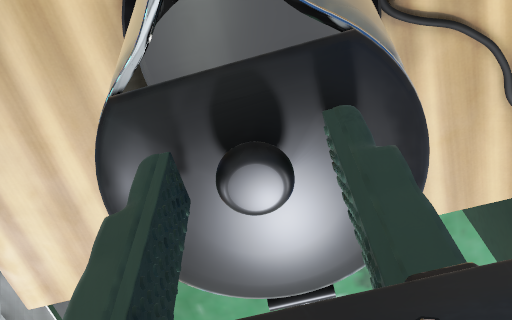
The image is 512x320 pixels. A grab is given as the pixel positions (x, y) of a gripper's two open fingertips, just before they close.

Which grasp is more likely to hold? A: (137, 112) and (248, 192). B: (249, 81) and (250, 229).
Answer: B

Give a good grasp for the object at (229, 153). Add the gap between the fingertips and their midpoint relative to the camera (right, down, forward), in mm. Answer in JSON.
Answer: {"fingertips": [[184, 162], [328, 160]], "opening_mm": 47, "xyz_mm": [0, 0, 157]}

